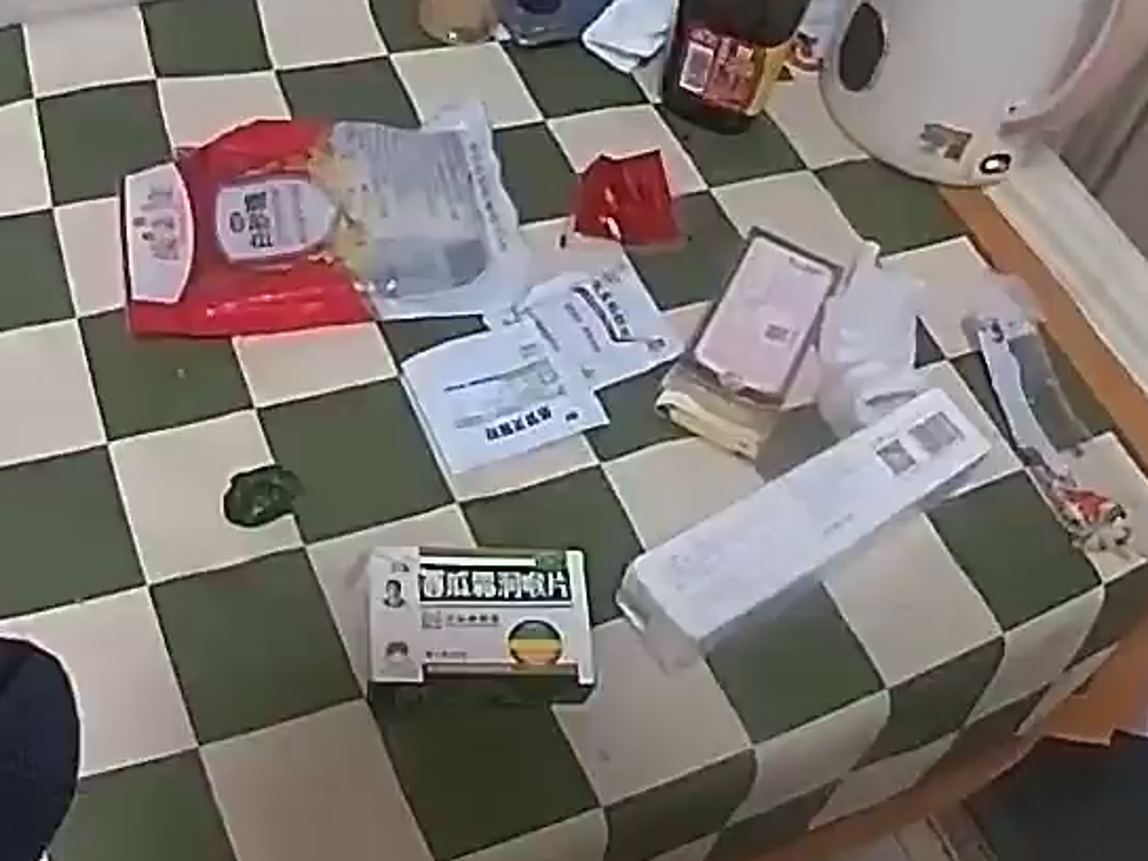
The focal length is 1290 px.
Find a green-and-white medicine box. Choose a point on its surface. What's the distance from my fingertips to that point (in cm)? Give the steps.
Where the fingertips would meet: pixel (606, 605), depth: about 13.1 cm
Green-and-white medicine box: pixel (484, 625), depth: about 49.1 cm
Ahead = object depth - fingertip depth = 49.1 - 13.1 = 36.0 cm
Right of the fingertips: about -4.9 cm
Down from the fingertips: about 10.5 cm
Total distance = sqrt(ahead^2 + right^2 + down^2) = sqrt(36.0^2 + (-4.9)^2 + 10.5^2) = 37.8 cm
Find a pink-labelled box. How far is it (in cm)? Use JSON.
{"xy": [754, 340], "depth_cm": 62.8}
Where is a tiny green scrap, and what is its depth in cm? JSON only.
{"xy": [262, 492], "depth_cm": 51.3}
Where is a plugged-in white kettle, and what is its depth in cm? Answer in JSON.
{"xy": [997, 13], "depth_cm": 68.9}
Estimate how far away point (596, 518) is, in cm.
54.5
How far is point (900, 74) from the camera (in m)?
0.746
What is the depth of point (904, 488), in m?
0.574
